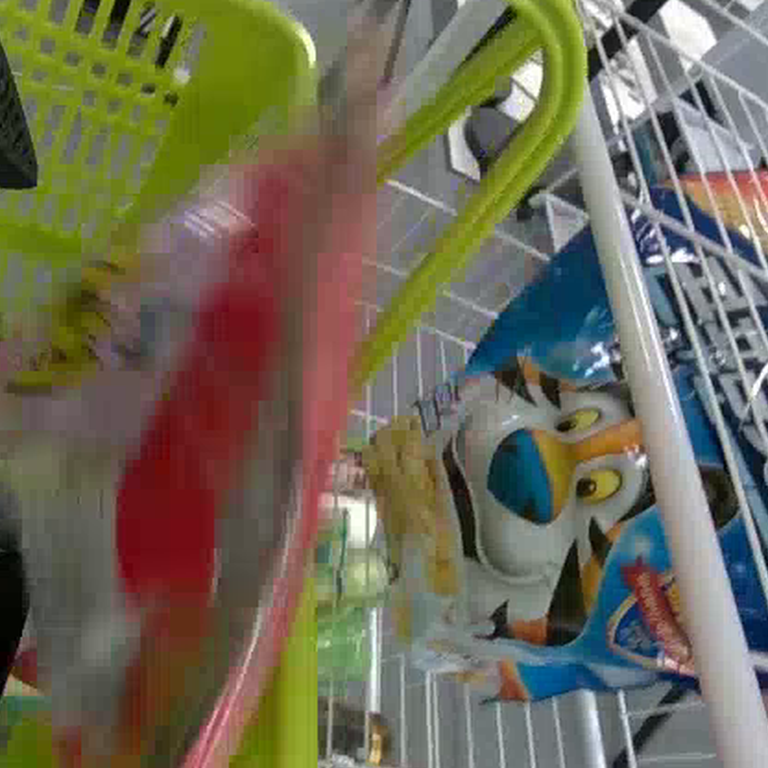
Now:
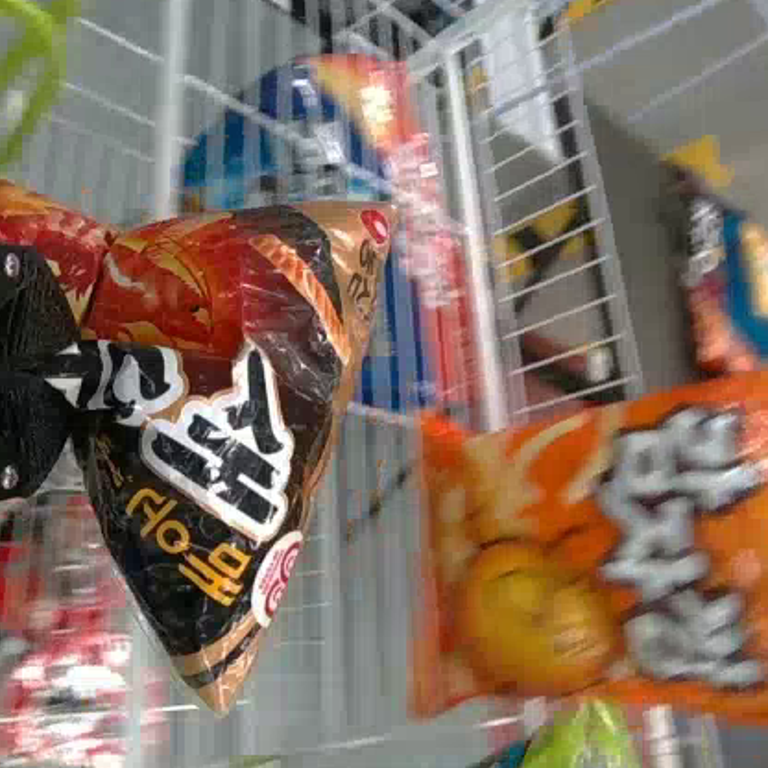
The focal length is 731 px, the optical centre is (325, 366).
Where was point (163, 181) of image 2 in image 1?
[641, 338]
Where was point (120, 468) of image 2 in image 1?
moved
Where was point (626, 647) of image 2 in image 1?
out of view
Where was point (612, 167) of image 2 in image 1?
out of view
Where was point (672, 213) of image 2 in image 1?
out of view
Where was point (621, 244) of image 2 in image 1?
out of view
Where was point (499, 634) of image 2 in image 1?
out of view
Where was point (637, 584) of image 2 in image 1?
out of view
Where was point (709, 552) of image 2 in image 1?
out of view
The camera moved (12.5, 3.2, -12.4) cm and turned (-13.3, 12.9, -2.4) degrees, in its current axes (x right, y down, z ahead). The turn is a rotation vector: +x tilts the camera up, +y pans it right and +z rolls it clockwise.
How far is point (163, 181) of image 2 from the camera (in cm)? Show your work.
Same point in image 1: (641, 338)
Lens distortion: small
Without the rotation = (641, 338) rotated by (13.3, -12.9, 2.4) degrees = (471, 180)
Parallax in x = 471 − 163 = 308 px
Pixels from centre = 471 − 325 = 146 px
Depth = (focal length × move right − pixels from centre × move ahead) / parallax = (731 × 12.5 − 146 × (-12.4)) / 308 = (9137.5 − (-1810.4)) / 308 = 10947.9 / 308 = 35.5 cm
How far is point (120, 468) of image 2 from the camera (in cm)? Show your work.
Same point in image 1: it moved, so can't triangulate
Depth by eye ≈ 16.9 cm
